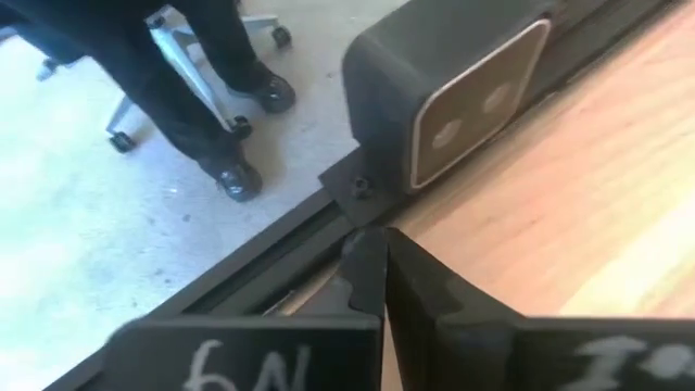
- Quick one: depth of the surface at (673, 181)?
- 10.6 cm
- Of the two, the surface at (302, 126) and the surface at (455, 162), which one is farther back?
- the surface at (302, 126)
- is the camera less than 5 cm away from the surface at (613, 38)
- no
- closer to camera: the surface at (12, 184) or the surface at (604, 26)?
- the surface at (604, 26)
- What's the depth of the surface at (667, 151) in this frame?
- 11.0 cm
- What is the true 3D distance from the surface at (455, 162) to the surface at (302, 126)?
- 88.3 cm
